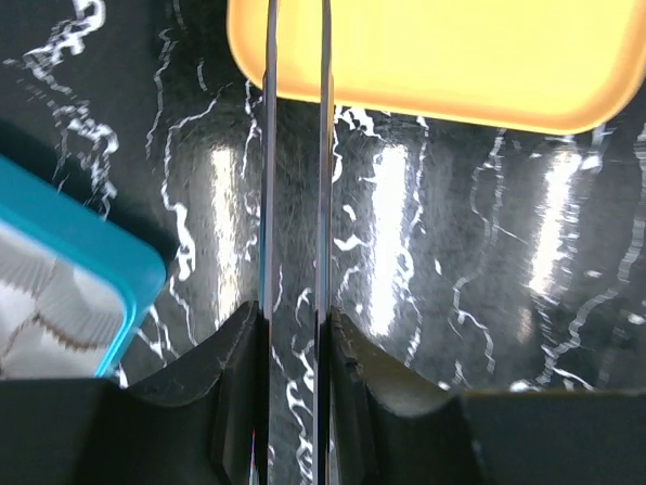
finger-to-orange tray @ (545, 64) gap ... 204 millimetres.
